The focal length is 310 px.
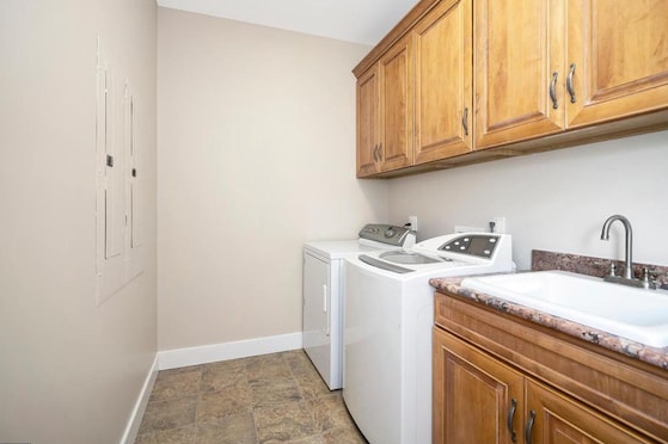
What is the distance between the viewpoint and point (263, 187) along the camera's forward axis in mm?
2545

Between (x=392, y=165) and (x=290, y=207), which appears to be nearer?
(x=392, y=165)

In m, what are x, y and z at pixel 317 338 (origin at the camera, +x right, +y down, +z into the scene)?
(-0.13, 0.86, 2.28)

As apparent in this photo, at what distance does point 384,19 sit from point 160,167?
6.89ft

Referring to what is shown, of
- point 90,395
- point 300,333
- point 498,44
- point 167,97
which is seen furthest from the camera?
point 300,333

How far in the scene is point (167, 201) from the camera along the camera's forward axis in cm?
229

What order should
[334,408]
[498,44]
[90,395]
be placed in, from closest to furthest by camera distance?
[90,395], [498,44], [334,408]

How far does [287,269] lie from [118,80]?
1734 millimetres

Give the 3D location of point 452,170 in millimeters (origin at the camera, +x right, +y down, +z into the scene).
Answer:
(809, -358, 2112)

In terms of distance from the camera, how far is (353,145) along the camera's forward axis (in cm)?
280

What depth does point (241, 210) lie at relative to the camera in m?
2.50

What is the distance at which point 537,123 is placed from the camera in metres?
1.19

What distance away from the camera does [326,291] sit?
81.7 inches

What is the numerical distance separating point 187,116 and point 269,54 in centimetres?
85

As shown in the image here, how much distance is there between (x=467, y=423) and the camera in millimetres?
1168

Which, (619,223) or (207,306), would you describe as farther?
(207,306)

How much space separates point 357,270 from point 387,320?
333 mm

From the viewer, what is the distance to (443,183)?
2.19 metres

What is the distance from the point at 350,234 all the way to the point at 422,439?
172 centimetres

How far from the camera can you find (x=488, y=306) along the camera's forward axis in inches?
42.3

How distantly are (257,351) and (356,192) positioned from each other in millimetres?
1603

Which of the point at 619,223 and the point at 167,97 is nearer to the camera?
the point at 619,223

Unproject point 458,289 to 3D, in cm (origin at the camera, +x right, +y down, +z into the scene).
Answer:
(47, 26, 119)
